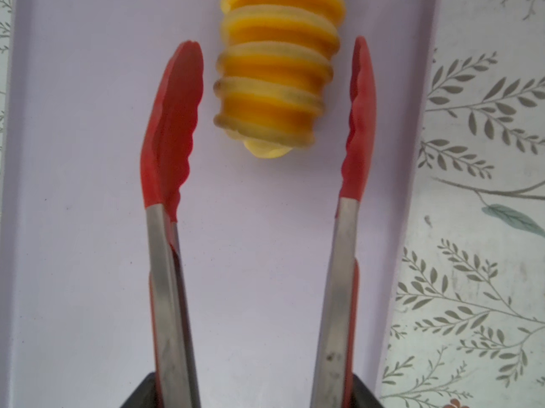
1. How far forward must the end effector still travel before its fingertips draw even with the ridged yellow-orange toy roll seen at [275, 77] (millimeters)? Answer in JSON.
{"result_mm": 81}
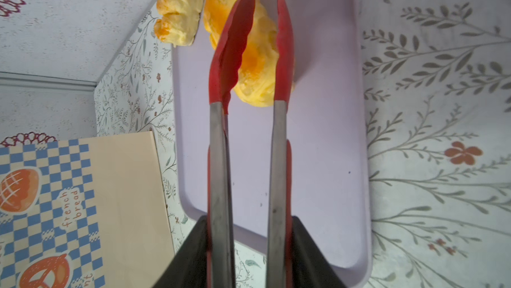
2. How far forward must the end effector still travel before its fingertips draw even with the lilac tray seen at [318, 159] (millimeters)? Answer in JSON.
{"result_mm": 77}
